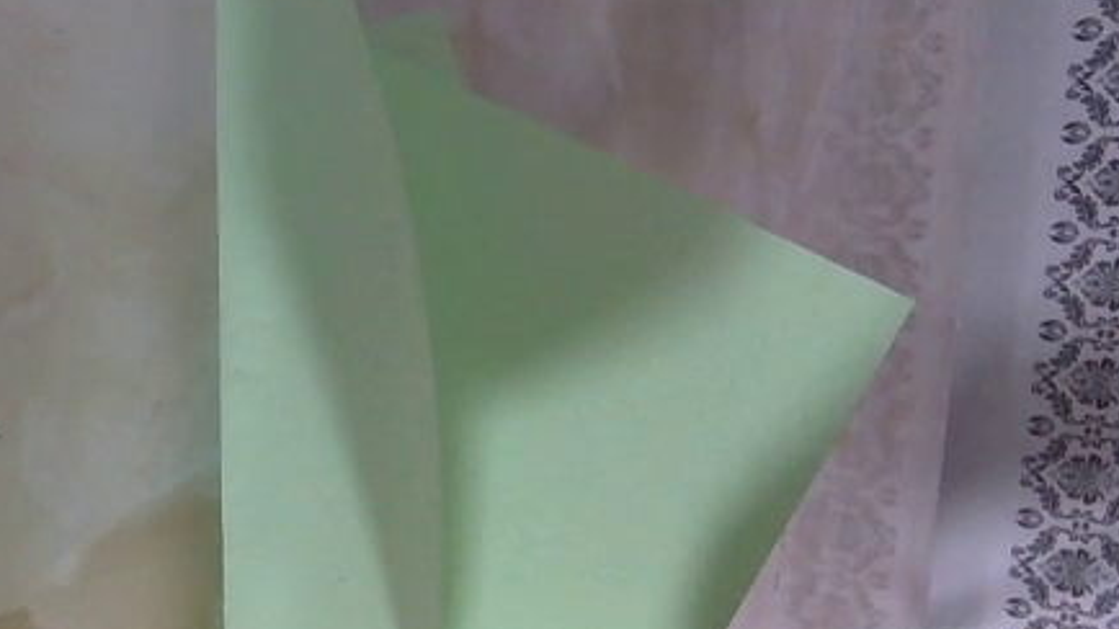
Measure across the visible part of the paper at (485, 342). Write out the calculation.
Physical span ~ 7.6 cm
Edges: (223, 345), (891, 338)
Apparent span = sqrt((891 - 223)**2 + (345 - 338)**2) = 668 px
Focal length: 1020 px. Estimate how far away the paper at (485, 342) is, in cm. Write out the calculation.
Distance from the camera = focal length * physical span / apparent span = 1020 * 7.6 / 668 = 11.6 cm
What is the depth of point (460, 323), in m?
0.111
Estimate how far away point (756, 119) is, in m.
0.273
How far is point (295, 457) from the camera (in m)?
0.122
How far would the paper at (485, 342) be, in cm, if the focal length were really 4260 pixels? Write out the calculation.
Distance from the camera = focal length * physical span / apparent span = 4260 * 7.6 / 668 = 48.5 cm
